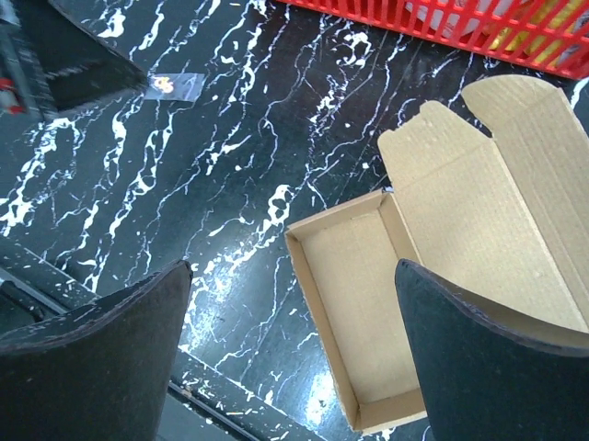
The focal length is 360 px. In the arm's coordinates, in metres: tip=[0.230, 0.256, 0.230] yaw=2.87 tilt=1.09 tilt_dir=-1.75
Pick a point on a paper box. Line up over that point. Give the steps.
Paper box: at (345, 303)
Where the gripper would land: (335, 288)
Gap right in the picture: about 0.008 m
Gap up in the picture: about -0.015 m
Picture right, in the arm's axes = (cos(yaw), sin(yaw)) = (cos(2.87), sin(2.87)) = (-0.963, 0.268)
Picture up, in the arm's axes = (-sin(yaw), cos(yaw)) = (-0.268, -0.963)
Move = gap right * picture right + gap up * picture up = 0.008 * (-0.963, 0.268) + (-0.015) * (-0.268, -0.963) = (-0.004, 0.017) m
Target = tip + move = (0.230, 0.256) + (-0.004, 0.017) = (0.226, 0.273) m
Distance to move = sqrt((-0.004)^2 + 0.017^2) = 0.017 m
Lined up before moving (within 0.02 m)? 0.017 < 0.02, so yes
